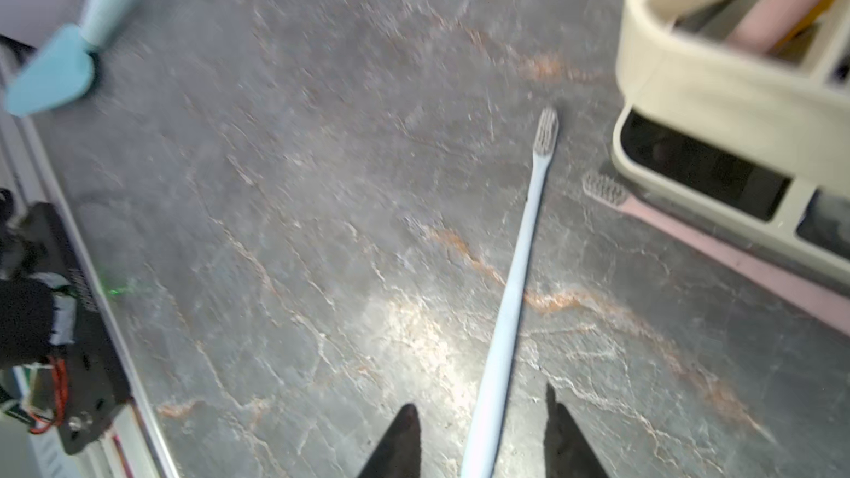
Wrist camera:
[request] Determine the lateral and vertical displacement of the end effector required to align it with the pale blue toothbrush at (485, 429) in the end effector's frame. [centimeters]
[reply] It's 0.2 cm to the right and 8.4 cm down.
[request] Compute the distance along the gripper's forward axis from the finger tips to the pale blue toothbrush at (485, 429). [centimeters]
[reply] 5.9 cm in the pointing direction.
